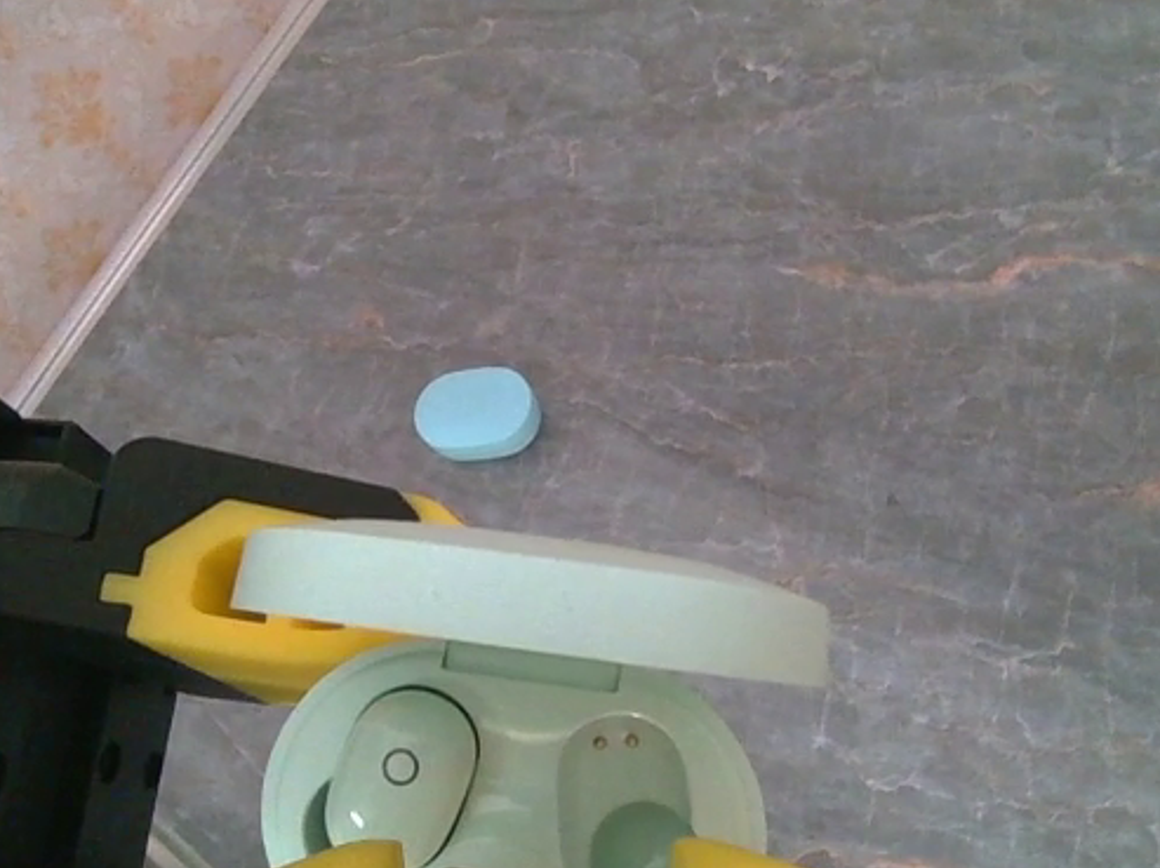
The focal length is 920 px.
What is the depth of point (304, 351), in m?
0.508
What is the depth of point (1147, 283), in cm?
38.4
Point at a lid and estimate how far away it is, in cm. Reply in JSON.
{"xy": [427, 579], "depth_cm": 7.7}
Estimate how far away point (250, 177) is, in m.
0.561
